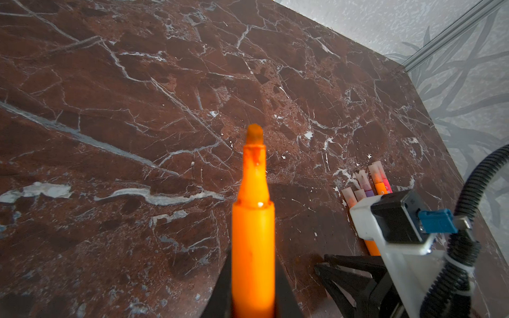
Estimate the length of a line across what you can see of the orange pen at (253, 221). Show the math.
Actual size ≈ 1.4 cm
Opposite edges: (232, 221), (275, 221)
Apparent size = 275 - 232 = 43 px
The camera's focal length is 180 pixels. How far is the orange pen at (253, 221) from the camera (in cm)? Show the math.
Depth = focal length * actual size / apparent size = 180 * 1.4 / 43 = 5.9 cm
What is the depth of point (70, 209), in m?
0.162
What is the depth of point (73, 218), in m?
0.161
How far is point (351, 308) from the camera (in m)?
0.194
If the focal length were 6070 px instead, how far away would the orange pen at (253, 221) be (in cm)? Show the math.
Depth = focal length * actual size / apparent size = 6070 * 1.4 / 43 = 197.6 cm
